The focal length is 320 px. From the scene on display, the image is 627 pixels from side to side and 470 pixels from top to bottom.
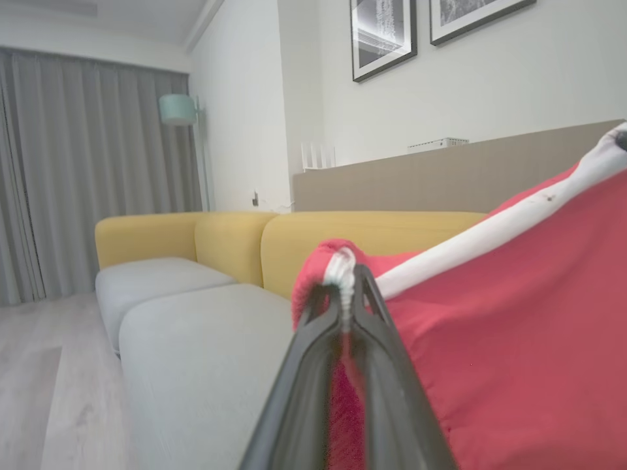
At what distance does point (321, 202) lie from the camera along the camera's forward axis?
1.680m

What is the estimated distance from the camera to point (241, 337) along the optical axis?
0.866 meters

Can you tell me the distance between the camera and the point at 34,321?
7.314ft

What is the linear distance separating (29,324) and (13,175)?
51.92 inches

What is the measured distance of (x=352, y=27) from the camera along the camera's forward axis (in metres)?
1.683

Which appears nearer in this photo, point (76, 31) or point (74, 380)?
point (74, 380)

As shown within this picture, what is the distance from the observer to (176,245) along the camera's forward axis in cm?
259.3

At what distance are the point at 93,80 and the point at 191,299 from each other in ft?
9.306

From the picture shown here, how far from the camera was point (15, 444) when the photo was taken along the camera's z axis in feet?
3.331

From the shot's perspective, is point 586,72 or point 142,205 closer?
point 586,72

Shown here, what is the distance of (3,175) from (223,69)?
6.412 feet

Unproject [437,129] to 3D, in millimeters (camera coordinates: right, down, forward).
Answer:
(539, -461, 1369)

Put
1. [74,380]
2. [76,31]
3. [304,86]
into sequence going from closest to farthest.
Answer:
1. [74,380]
2. [304,86]
3. [76,31]

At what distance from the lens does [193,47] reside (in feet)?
10.559

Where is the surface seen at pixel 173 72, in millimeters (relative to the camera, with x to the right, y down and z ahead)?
(-1393, -1623, 3358)

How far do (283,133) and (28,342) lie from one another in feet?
6.202

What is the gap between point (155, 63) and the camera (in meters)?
3.212
